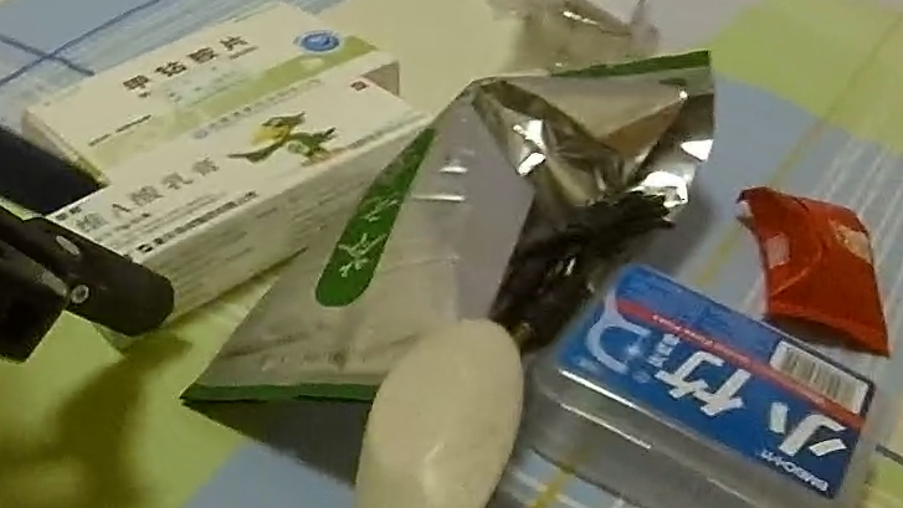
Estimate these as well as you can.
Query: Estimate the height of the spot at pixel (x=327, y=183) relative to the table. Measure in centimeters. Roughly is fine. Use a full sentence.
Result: Relative to the table, the height of the spot at pixel (x=327, y=183) is 2 cm.
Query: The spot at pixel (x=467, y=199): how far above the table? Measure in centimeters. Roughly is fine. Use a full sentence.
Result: The spot at pixel (x=467, y=199) is 4 cm above the table.
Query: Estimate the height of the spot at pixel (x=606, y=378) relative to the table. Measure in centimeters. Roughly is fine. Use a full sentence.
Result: The spot at pixel (x=606, y=378) is 3 cm above the table.
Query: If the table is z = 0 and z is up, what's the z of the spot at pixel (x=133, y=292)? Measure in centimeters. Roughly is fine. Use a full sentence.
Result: Measured up from the table, the spot at pixel (x=133, y=292) is at 3 cm.
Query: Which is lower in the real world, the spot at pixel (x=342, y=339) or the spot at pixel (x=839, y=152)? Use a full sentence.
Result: The one that's lower is the spot at pixel (x=839, y=152).
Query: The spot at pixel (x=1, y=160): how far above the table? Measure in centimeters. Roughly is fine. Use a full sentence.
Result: The spot at pixel (x=1, y=160) is 4 cm above the table.
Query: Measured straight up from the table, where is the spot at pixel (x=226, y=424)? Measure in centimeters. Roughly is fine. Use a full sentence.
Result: Measured up from the table, the spot at pixel (x=226, y=424) is at 0 cm.
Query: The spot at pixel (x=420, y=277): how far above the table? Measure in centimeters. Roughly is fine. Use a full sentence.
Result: The spot at pixel (x=420, y=277) is 4 cm above the table.
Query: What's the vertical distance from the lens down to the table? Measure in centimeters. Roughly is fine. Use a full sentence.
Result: The lens's height over the table is 19 cm.
